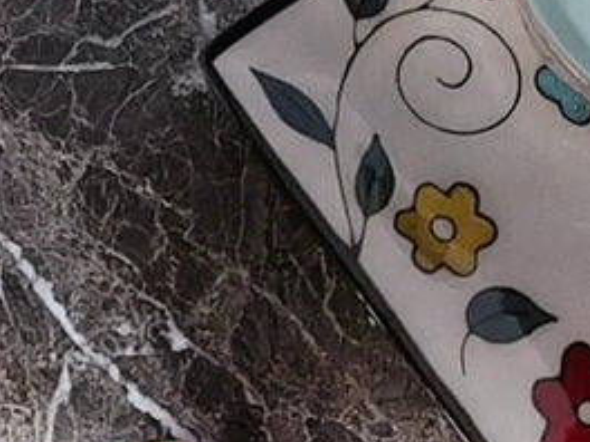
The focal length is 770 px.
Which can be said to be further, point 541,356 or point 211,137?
point 211,137

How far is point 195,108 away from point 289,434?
12.3cm

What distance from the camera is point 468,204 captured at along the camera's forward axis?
26.2 cm

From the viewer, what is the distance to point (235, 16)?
288 mm

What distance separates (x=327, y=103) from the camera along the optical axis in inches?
10.56

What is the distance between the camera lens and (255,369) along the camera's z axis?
0.856ft

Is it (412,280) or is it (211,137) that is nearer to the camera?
(412,280)

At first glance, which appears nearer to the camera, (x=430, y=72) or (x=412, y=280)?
(x=412, y=280)

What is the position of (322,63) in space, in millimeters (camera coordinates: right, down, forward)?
(10, -56, 271)

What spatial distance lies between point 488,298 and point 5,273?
17.3 cm

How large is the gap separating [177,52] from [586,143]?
0.16 metres

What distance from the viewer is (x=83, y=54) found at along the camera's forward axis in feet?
0.94

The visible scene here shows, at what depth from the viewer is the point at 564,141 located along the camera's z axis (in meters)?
0.27

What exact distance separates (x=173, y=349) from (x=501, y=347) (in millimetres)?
113

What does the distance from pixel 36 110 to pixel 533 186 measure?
0.19m

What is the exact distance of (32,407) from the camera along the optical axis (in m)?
0.26

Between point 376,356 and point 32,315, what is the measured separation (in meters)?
0.12

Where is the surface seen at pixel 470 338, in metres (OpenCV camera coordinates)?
(0.058, 0.039, 0.248)

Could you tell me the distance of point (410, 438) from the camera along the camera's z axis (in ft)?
0.84

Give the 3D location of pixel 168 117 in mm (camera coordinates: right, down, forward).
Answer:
(-47, -38, 280)

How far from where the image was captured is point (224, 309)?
26.5 cm
